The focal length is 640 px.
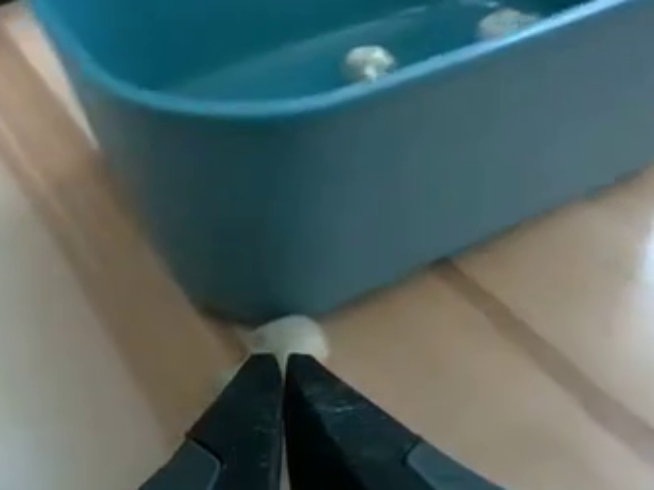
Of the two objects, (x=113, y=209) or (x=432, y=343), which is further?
(x=113, y=209)

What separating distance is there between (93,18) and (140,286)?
0.07 m

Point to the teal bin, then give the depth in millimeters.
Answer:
(396, 150), 97 millimeters

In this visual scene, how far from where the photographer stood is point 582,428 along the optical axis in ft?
0.39

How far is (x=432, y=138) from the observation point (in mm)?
100

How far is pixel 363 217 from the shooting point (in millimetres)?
108

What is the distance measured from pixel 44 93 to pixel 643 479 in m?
0.18

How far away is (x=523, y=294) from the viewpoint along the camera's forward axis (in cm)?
13.9

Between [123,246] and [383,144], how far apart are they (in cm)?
7.5

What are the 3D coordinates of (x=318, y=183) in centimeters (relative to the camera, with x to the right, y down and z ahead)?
(-0.2, -0.9, 9.5)

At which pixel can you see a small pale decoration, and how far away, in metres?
(292, 335), 0.124 metres

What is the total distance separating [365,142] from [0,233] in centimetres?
9.9

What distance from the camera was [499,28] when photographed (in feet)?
0.62

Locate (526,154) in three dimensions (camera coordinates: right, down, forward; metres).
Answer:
(0.034, -0.016, 0.120)

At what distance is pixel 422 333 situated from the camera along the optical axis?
0.13 meters

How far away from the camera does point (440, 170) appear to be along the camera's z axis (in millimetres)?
108

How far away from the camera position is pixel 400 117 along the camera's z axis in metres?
0.09

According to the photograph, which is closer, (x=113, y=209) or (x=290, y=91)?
(x=113, y=209)

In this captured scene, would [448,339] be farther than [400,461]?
Yes
